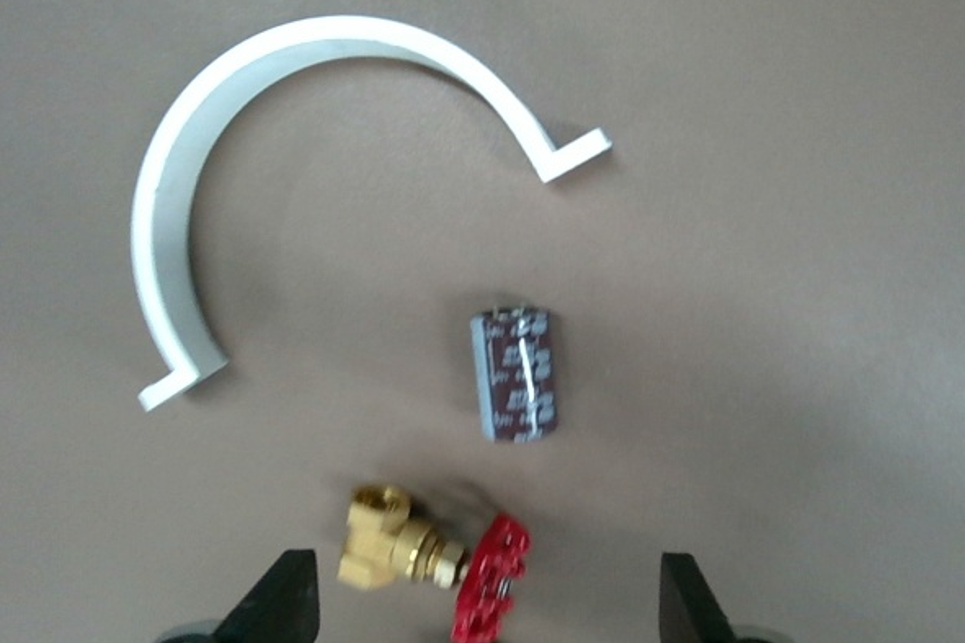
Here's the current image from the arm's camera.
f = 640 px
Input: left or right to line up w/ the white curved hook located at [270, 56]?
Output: For the white curved hook located at [270, 56], it's left.
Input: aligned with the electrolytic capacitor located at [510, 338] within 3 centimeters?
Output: No
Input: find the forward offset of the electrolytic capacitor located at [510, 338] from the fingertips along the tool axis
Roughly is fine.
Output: About 3 inches.
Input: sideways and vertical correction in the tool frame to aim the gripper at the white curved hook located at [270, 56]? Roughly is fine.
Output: In the gripper's own frame, pointing the fingers straight at the white curved hook located at [270, 56] calls for a shift of 3 inches left and 6 inches up.
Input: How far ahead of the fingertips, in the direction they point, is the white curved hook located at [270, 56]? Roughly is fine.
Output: It's 3 inches.
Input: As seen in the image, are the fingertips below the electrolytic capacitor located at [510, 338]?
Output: Yes.
